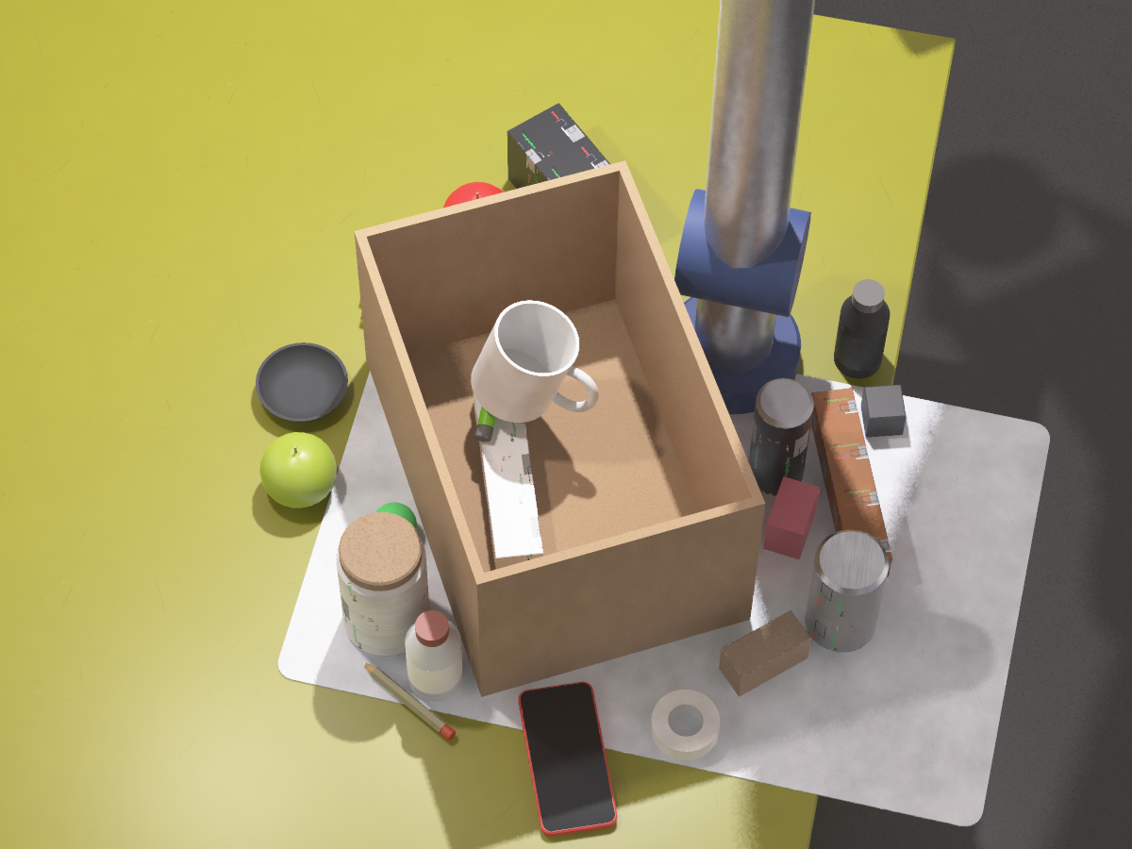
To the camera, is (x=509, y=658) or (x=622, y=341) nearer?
(x=509, y=658)

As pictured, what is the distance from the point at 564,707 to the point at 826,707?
239 millimetres

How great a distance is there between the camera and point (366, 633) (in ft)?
9.08

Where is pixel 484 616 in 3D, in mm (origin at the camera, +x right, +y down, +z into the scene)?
(-71, 166, 2650)

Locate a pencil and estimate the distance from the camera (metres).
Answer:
(410, 702), 2.770 metres

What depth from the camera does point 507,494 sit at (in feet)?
9.34

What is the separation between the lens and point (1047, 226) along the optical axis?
3864 mm

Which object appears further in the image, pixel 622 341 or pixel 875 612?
pixel 622 341

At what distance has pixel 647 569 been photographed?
8.769ft

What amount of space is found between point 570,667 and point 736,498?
0.759 ft

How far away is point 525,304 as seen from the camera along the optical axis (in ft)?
9.25

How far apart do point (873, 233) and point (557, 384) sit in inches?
16.57

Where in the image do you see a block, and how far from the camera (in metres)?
(790, 518), 2.827 metres

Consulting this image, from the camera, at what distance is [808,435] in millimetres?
2826

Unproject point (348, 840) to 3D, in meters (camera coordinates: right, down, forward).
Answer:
(-0.193, 0.369, 2.714)

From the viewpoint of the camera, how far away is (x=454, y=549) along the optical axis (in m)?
2.69

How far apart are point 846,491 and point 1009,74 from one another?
1285mm

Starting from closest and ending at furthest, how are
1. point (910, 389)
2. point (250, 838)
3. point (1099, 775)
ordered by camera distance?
point (250, 838)
point (1099, 775)
point (910, 389)

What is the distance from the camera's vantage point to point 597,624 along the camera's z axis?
2.73 m
